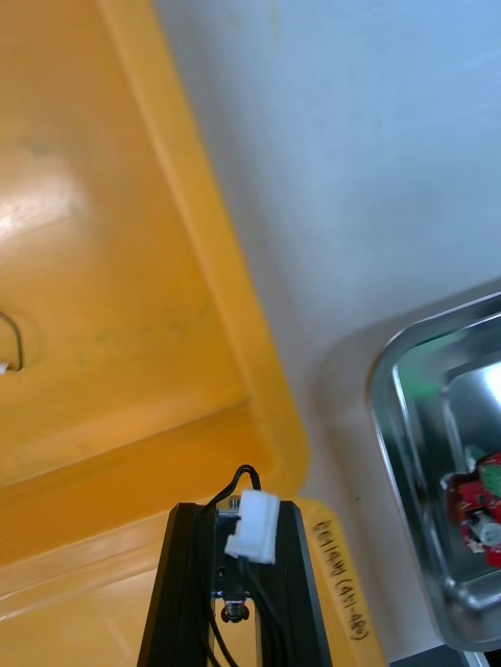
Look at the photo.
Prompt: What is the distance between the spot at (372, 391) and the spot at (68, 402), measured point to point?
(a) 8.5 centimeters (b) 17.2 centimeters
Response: (b)

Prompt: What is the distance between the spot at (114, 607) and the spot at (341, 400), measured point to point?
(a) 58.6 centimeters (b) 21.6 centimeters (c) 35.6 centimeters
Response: (b)

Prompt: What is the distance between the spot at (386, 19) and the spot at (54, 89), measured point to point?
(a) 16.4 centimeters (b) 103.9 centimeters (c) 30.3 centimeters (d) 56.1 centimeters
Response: (a)

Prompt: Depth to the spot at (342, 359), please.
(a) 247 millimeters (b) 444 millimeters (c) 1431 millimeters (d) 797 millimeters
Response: (a)

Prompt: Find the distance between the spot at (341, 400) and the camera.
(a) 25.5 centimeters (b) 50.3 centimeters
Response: (a)

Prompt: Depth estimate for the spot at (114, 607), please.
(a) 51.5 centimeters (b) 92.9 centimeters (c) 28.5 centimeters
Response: (c)

